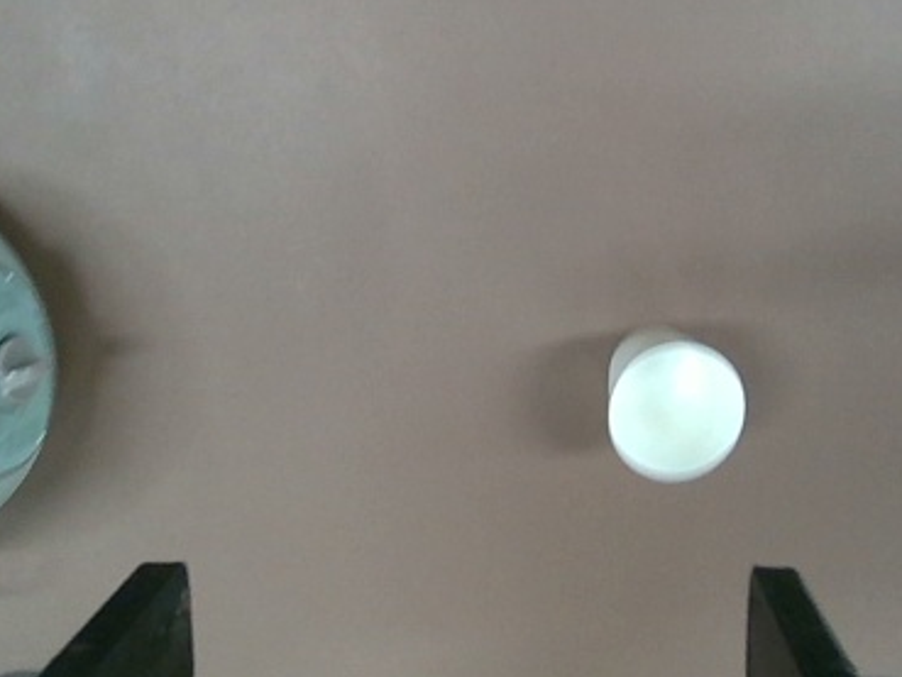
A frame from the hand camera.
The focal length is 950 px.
The cup at (675,394) measures 7.7 centimeters across.
